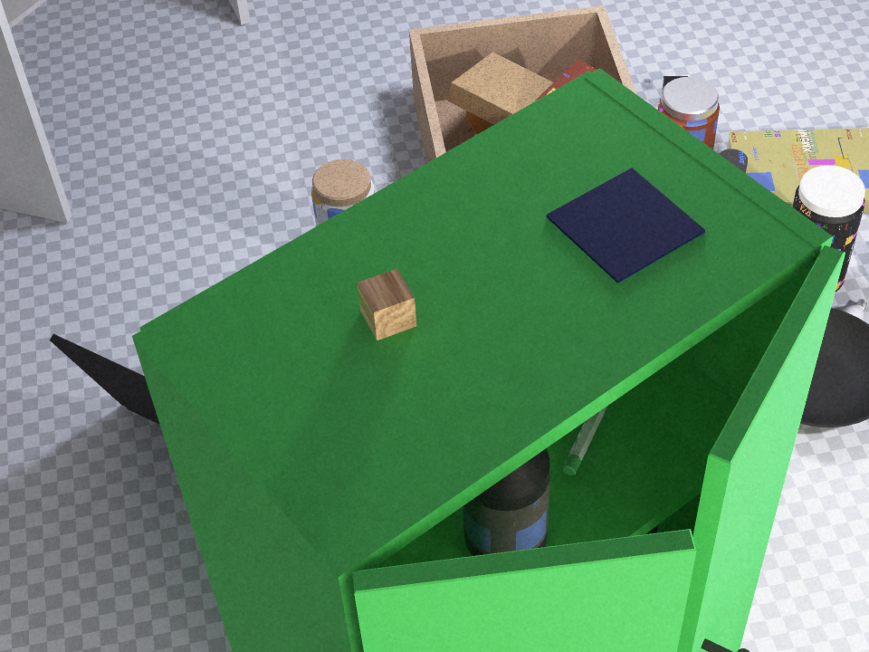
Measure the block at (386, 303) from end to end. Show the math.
Physical size ≈ 3.7 cm
Endpoints: (377, 275), (397, 332)
Size in pixels = √((397 - 377)² + (332 - 275)²) = 60 px
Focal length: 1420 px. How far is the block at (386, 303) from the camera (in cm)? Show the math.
Distance = focal length · physical size / size in pixels = 1420 · 3.7 / 60 = 87.6 cm
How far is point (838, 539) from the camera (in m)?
1.470
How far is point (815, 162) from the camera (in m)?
1.801
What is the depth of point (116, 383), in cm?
148.5
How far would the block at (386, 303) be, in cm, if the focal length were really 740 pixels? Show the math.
Distance = focal length · physical size / size in pixels = 740 · 3.7 / 60 = 45.6 cm
